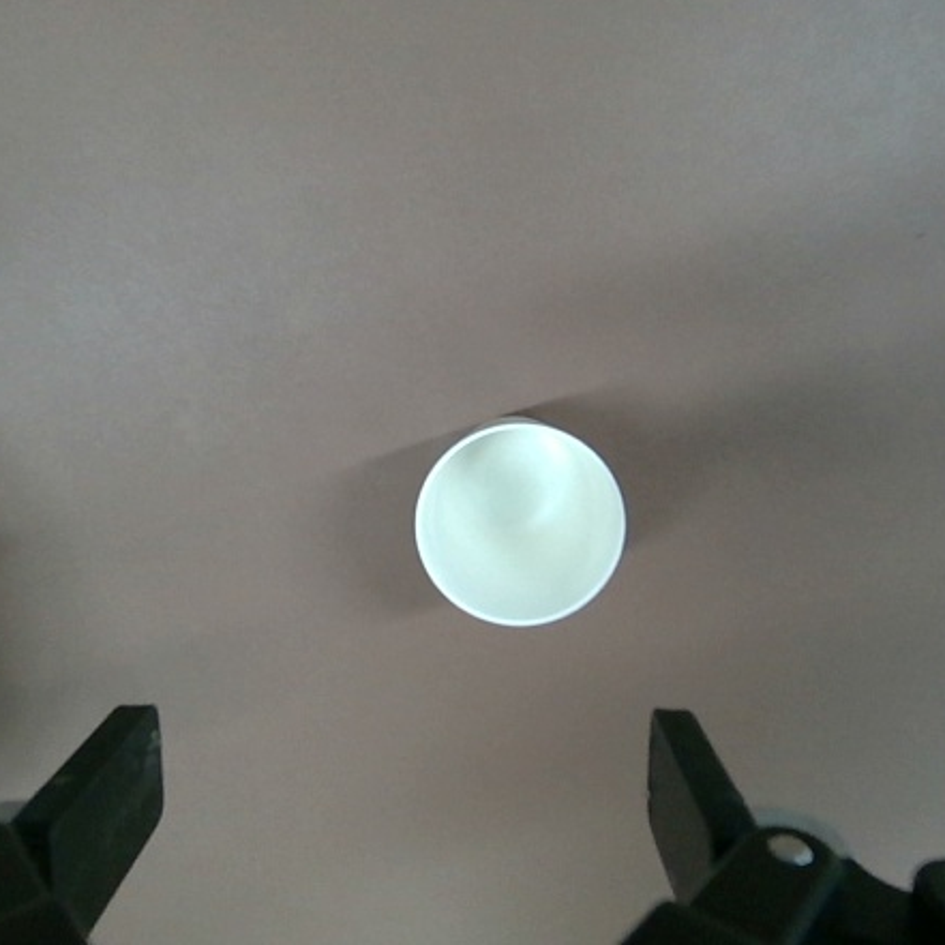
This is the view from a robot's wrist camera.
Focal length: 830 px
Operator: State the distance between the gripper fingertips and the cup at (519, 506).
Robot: 22.8 cm
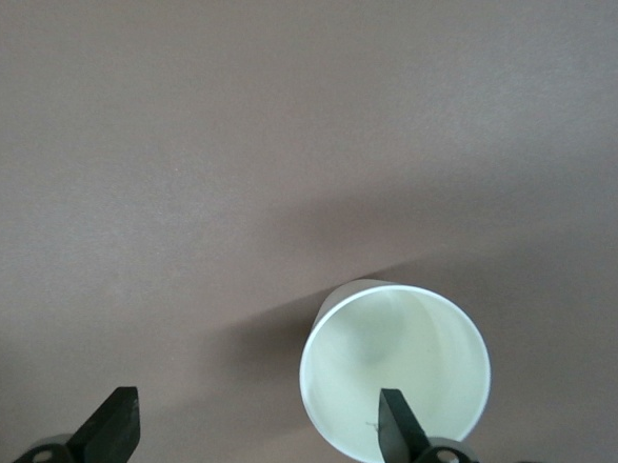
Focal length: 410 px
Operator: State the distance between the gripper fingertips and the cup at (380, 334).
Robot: 10.6 cm
